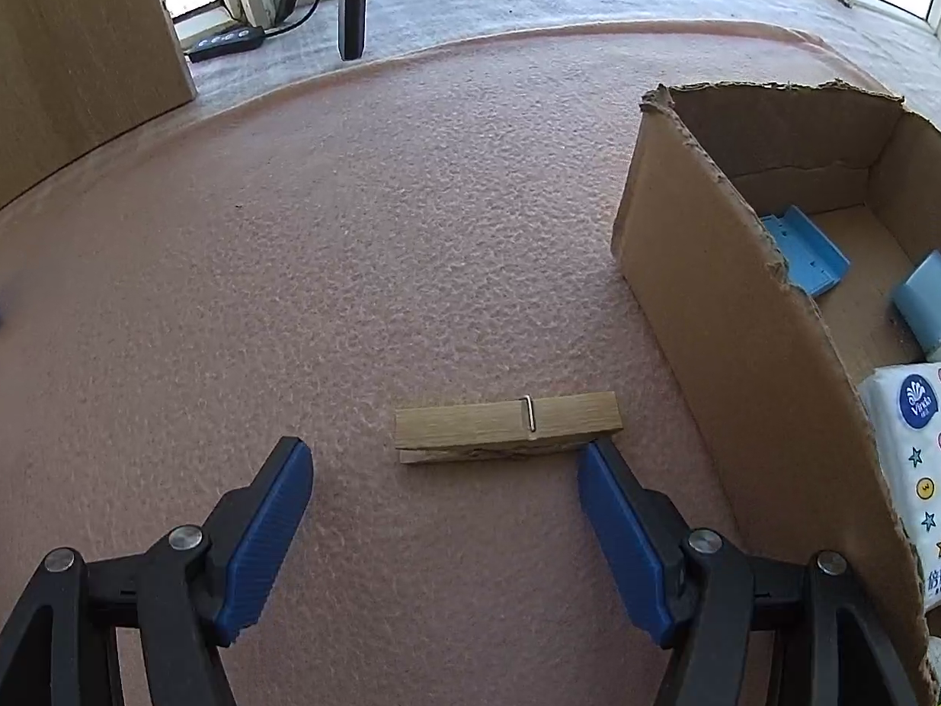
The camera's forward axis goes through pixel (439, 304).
- Find the wooden clothespin in the camera frame (x right, y down, z forward) and report its coordinates in cm.
= (1.7, 2.6, 11.6)
